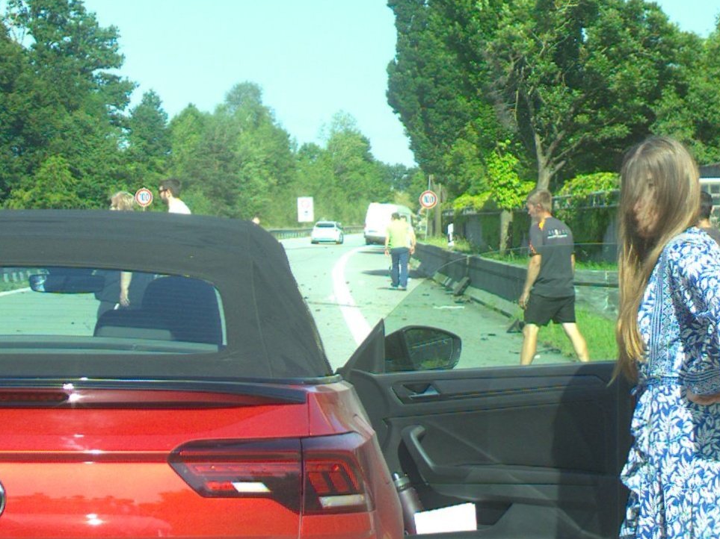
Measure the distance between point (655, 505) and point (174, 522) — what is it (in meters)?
1.66

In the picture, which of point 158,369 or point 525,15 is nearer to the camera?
point 158,369

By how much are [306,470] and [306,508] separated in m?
0.08

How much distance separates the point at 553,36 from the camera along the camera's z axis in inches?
2075

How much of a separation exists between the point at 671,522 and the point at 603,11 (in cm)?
4647

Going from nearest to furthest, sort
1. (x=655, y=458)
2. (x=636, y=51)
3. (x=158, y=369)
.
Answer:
(x=158, y=369)
(x=655, y=458)
(x=636, y=51)

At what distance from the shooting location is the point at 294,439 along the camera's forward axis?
17.1ft

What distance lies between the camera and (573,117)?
53.5 metres

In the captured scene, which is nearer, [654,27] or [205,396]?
[205,396]

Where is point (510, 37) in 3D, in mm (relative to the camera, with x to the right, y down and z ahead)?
(3112, -4777, 53161)

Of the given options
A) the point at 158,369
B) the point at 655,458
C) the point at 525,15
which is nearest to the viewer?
the point at 158,369

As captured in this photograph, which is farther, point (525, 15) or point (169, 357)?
point (525, 15)

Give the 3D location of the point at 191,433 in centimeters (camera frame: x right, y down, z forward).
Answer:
(-34, 33, 511)

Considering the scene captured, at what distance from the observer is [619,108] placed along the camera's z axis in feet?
170

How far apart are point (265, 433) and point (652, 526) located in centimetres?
151

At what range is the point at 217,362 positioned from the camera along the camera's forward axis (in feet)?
17.1

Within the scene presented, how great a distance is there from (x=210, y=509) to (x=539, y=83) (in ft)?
157

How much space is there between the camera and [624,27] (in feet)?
168

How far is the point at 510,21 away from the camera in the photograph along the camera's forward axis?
61879 mm

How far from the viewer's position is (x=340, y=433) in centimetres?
529

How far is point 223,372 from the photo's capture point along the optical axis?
17.4ft

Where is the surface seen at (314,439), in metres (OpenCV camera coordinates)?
(-0.09, 0.35, 5.23)

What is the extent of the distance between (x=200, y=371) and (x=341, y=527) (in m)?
0.43
